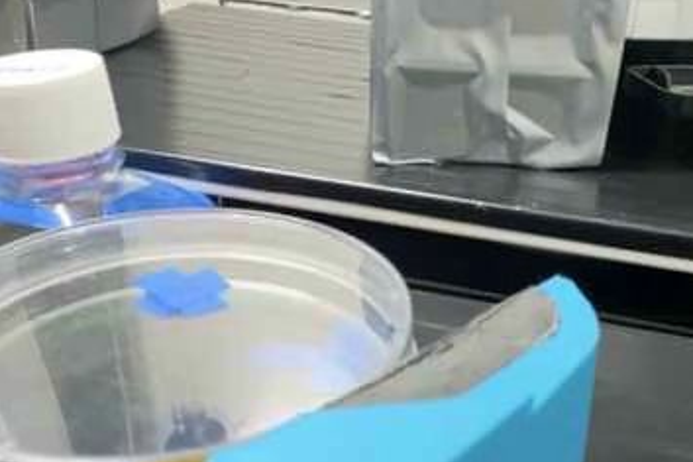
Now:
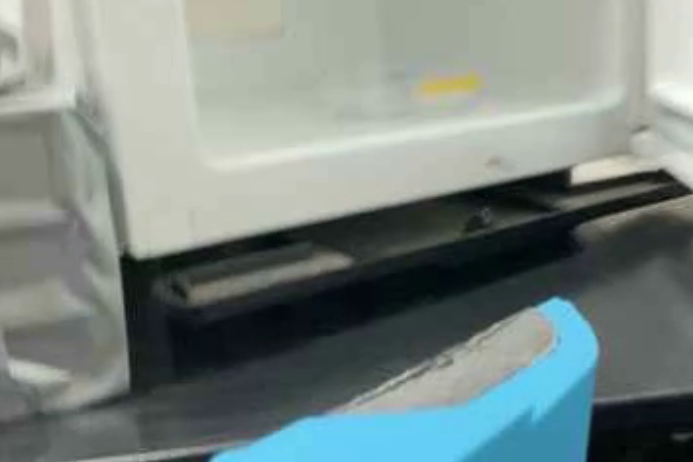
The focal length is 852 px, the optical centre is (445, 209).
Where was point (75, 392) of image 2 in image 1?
[553, 151]
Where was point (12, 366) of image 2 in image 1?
[508, 111]
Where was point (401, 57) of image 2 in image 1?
out of view
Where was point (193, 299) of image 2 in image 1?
[674, 90]
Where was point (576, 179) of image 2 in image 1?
out of view
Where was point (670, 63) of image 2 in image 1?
out of view
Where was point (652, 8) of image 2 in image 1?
out of view
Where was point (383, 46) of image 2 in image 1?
out of view
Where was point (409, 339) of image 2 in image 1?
out of view
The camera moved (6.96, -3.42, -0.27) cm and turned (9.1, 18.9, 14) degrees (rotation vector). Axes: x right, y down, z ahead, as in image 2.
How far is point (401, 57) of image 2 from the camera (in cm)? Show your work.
Same point in image 1: out of view, so can't triangulate
Depth by eye ≈ 71.2 cm
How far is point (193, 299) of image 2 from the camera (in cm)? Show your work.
Same point in image 1: (674, 90)
Lens distortion: small
With the camera's turn undone = (674, 90) rotated by (-9.1, -18.9, -14) degrees = (371, 211)
Parallax in x = 371 - 193 = 178 px
Pixels from centre = 371 - 445 = -74 px
Depth = (focal length · move right - pixels from centre · move ahead) / parallax = (852 · 6.96 - (-74) · (-0.27)) / 178 = (5929.92 - 19.98) / 178 = 5909.94 / 178 = 33.2 cm
